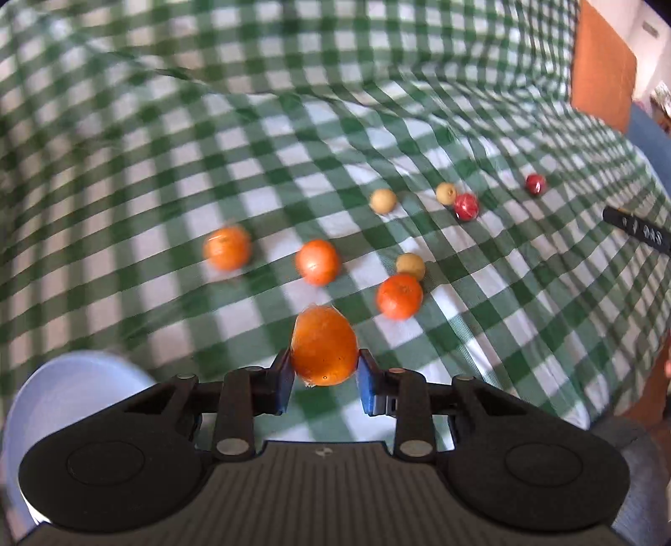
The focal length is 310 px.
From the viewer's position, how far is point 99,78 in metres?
0.263

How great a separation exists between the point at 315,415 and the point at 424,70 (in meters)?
0.569

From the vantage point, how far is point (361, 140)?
1.180 ft

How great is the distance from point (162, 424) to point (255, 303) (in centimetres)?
18.6

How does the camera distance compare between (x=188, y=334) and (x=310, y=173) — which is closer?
(x=188, y=334)

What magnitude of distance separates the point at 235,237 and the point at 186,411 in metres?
0.189

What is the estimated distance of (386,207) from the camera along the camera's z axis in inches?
11.82

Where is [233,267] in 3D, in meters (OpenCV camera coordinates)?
(-0.078, -0.011, 0.253)

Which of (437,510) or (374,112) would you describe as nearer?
(437,510)

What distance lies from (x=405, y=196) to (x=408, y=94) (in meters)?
0.237

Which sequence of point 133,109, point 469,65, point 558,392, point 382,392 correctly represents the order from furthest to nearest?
point 469,65 → point 133,109 → point 558,392 → point 382,392

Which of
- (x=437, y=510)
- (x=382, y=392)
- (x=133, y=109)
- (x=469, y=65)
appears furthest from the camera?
(x=469, y=65)

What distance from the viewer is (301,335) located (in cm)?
13.5

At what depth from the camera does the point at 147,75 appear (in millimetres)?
284

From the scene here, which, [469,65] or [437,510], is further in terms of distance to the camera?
[469,65]

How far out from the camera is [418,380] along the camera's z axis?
0.094 metres

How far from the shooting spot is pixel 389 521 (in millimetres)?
40

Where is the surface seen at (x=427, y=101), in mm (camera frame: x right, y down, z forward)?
(159, -283, 417)

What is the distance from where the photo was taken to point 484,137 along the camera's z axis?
0.388 metres

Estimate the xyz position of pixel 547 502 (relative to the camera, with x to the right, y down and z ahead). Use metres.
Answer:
(0.040, 0.041, 0.035)

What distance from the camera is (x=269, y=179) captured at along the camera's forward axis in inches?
12.49

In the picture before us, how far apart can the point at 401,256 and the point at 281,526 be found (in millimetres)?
248

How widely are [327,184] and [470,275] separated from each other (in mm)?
174
